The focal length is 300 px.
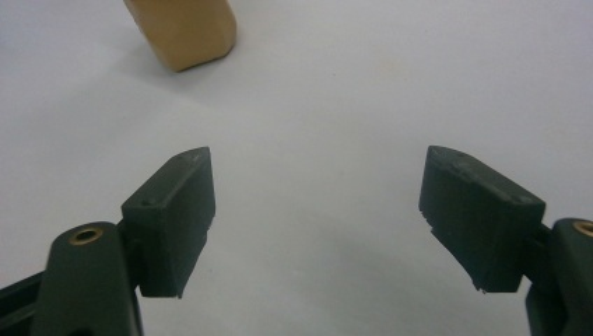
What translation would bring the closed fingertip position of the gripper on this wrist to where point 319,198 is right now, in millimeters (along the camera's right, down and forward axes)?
(4, 7, 48)

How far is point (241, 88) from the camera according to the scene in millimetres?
216

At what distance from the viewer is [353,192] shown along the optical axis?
0.523ft

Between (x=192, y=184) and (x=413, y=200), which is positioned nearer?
(x=192, y=184)

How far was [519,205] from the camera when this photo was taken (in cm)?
6.9

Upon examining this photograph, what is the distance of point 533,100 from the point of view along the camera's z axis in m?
0.180

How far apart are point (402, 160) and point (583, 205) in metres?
0.084

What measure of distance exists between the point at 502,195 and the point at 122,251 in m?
0.086

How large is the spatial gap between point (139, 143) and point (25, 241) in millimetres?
79

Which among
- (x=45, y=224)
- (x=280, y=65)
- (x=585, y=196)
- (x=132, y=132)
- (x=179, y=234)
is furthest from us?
(x=280, y=65)

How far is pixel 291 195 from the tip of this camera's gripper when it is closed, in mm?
52

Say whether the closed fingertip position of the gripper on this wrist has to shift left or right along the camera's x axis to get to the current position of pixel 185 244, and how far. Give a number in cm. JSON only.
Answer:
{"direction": "left", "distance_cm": 3.7}

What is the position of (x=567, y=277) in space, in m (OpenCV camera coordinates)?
(0.052, 0.021, 0.057)

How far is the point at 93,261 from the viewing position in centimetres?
5.9

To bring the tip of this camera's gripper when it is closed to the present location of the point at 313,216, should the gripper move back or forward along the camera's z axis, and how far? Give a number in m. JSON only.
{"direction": "forward", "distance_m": 0.042}

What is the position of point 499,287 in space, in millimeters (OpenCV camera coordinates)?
(52, 30, 77)

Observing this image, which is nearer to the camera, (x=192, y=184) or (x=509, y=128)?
(x=192, y=184)

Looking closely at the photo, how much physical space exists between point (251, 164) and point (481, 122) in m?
0.136

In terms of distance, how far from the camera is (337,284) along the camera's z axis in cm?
13.5

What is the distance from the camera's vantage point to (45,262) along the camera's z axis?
0.509 feet

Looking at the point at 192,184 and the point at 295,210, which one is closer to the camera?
the point at 192,184

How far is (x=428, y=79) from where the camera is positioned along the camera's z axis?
0.657 feet

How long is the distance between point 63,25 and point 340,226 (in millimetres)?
344

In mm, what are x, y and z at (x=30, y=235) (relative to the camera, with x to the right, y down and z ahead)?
(-146, 37, 166)

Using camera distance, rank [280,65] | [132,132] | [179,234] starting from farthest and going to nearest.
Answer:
[280,65] → [132,132] → [179,234]

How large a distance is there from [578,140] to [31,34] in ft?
1.480

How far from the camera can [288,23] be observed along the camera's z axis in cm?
25.8
